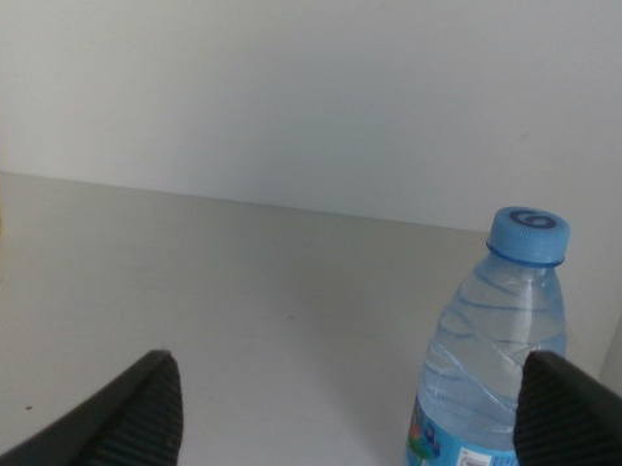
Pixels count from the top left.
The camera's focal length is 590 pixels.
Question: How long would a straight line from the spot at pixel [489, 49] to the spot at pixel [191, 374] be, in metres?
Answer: About 0.410 m

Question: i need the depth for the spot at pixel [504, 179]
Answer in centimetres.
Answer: About 62.8 cm

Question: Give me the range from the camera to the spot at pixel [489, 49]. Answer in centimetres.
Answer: About 56.5 cm

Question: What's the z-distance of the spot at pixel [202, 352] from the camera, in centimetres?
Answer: About 40.4 cm

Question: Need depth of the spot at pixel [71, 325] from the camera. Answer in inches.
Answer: About 16.3 in

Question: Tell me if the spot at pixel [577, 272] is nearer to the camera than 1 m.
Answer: Yes

